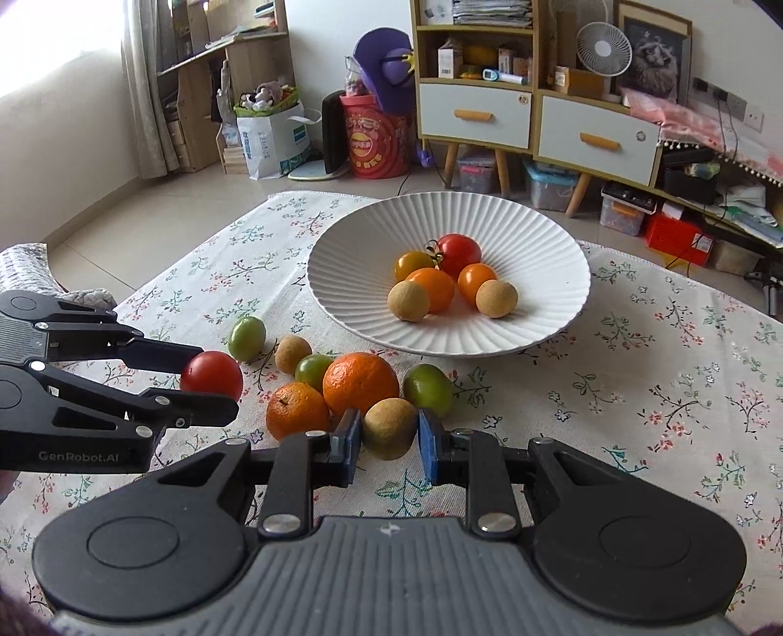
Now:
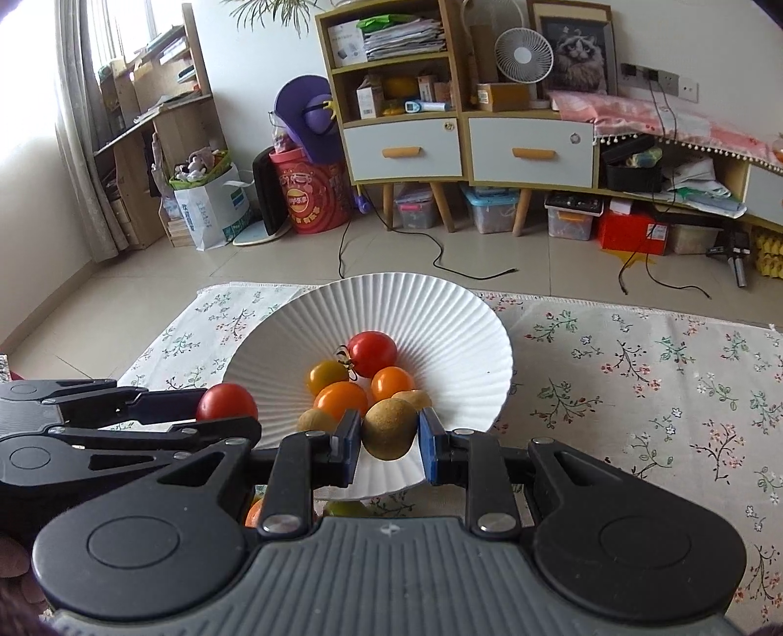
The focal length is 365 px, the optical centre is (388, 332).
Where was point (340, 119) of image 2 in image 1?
[418, 74]
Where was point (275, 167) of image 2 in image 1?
[343, 109]
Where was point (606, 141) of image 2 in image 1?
[669, 145]
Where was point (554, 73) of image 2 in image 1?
[630, 72]
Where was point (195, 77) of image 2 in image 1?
[272, 14]
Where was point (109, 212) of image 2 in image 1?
[165, 132]
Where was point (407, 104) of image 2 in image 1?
[485, 71]
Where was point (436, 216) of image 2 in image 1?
[495, 183]
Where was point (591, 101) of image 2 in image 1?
[661, 105]
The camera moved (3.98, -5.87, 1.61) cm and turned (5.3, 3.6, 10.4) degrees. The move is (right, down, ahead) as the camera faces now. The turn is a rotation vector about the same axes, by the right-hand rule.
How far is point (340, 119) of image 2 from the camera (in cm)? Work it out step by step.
In image 1: (418, 74)
Lens distortion: too large to triangulate
Depth: about 97.8 cm
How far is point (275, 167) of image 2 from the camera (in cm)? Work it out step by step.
In image 1: (343, 109)
Lens distortion: too large to triangulate
Depth: about 121.1 cm
